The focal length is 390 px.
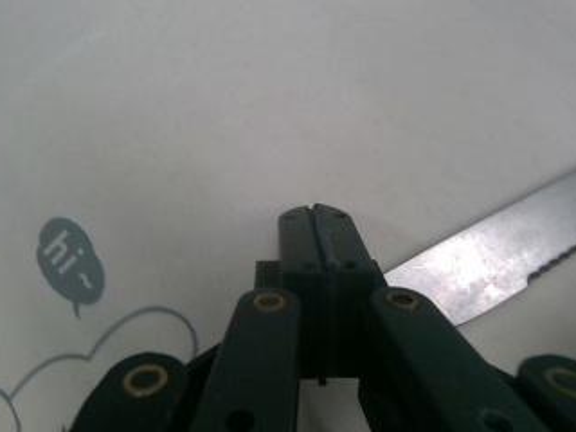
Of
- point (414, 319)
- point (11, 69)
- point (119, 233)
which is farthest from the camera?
point (11, 69)

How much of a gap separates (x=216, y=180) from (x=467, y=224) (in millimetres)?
74

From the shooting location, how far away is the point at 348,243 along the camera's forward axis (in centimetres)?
8.4

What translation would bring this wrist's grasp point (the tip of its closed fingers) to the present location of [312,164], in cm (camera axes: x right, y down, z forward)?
(0.2, -2.2, 0.6)

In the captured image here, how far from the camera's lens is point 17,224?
0.415ft

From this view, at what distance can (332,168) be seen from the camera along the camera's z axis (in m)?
0.118

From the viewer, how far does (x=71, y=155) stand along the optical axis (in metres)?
0.129

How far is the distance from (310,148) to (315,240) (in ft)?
0.141

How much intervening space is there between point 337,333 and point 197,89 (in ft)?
0.304

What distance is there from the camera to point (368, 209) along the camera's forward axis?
11.4 centimetres

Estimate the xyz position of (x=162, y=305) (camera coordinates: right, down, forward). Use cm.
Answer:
(-3.7, 2.6, 11.4)

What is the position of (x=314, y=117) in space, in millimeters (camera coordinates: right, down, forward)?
(8, -31, 122)

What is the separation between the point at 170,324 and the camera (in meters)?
0.113

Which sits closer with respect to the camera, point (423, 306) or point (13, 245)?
point (423, 306)

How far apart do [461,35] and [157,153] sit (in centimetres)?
10.3

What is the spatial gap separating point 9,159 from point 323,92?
0.110 metres

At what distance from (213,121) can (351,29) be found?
0.054m

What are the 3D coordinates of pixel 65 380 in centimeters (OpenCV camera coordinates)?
(-6.6, 4.9, 11.3)

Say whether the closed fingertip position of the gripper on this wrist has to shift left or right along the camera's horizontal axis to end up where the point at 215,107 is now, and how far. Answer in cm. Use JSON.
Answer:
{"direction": "left", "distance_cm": 2.9}

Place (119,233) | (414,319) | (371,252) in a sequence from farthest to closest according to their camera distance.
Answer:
(119,233) > (371,252) > (414,319)

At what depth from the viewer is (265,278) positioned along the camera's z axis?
83 mm

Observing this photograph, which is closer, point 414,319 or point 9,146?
point 414,319

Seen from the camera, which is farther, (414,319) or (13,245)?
(13,245)

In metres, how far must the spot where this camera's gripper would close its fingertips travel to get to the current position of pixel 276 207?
0.013

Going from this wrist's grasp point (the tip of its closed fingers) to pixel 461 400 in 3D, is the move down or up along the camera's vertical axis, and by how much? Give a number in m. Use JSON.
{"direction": "down", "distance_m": 0.017}

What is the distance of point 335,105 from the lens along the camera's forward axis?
122 millimetres

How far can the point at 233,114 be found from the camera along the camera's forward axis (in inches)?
4.95
